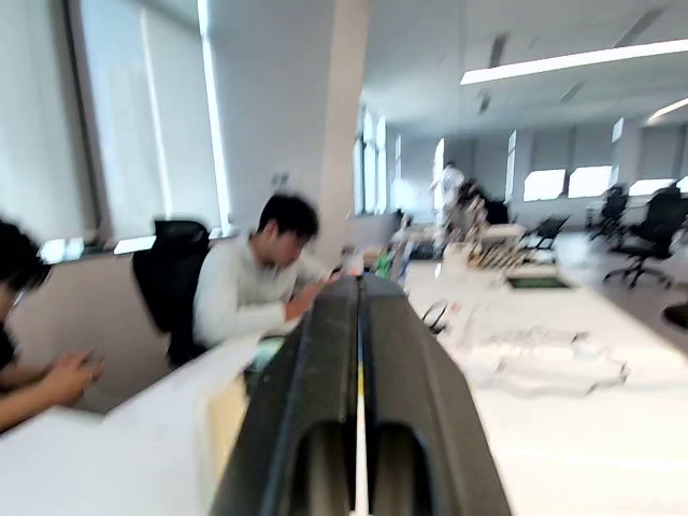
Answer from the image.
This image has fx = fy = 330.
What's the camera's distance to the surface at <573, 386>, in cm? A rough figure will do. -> 63cm
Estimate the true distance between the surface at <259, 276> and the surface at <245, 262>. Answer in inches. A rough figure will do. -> 3in
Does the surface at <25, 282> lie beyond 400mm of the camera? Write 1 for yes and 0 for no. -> 1
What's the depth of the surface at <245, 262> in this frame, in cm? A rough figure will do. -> 123cm
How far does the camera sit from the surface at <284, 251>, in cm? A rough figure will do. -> 122cm
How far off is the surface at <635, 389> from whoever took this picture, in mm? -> 597mm
